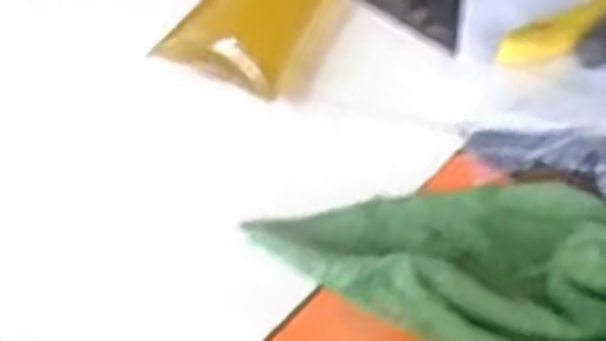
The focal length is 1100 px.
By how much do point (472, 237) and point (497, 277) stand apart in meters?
0.036

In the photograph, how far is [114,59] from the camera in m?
0.829

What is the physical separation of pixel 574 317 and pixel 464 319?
0.075m

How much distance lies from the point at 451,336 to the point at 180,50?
310mm

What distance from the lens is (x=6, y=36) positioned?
850 mm

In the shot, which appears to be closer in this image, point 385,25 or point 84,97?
point 84,97

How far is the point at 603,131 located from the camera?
79.0cm

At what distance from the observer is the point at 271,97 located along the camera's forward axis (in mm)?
820

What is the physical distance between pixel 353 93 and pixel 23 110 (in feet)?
0.823

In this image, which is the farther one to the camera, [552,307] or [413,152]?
[413,152]

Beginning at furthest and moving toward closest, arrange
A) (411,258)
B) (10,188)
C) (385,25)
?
(385,25)
(10,188)
(411,258)

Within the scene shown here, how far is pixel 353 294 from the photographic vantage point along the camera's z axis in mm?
706

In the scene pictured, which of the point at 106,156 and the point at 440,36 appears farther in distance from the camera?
the point at 440,36

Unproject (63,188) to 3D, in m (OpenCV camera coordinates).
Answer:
(-0.173, 0.013, 0.792)

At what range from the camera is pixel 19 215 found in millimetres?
783

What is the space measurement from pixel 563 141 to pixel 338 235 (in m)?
0.180

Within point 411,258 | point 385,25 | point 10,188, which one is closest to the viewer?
point 411,258

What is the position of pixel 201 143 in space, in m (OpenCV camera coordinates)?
(-0.073, -0.020, 0.792)

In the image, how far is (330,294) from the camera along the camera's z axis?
0.730 metres

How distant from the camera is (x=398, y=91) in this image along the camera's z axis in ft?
2.826

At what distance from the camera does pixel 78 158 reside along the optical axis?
80.1cm

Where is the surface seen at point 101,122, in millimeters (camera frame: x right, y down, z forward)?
(-149, -36, 811)

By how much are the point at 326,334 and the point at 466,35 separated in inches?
11.30
